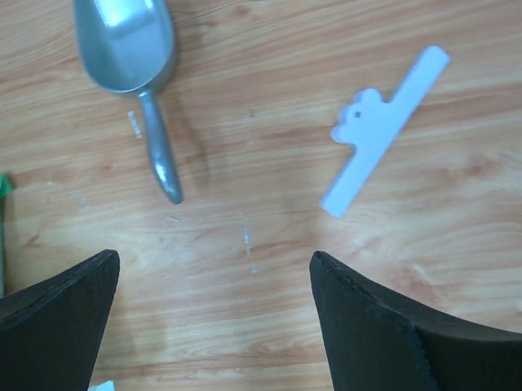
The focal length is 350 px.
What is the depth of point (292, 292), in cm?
30.7
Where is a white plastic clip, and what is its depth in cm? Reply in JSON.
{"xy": [371, 122], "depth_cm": 27.4}
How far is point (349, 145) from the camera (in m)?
0.29
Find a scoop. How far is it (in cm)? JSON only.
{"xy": [125, 36], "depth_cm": 30.0}
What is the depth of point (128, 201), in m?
0.33
